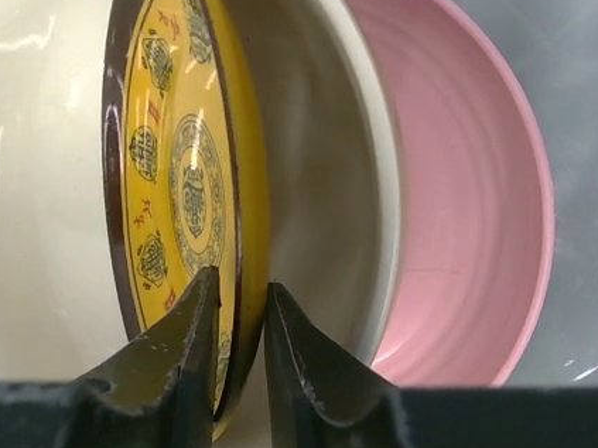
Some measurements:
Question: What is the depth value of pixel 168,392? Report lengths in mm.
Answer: 73 mm.

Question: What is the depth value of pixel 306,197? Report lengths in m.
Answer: 0.166 m.

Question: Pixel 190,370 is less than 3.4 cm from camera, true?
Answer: No.

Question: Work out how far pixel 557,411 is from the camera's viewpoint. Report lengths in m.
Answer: 0.034 m.

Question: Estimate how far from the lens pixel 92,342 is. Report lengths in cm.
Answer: 21.8 cm.

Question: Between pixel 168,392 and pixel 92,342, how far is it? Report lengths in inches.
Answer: 6.3 in.

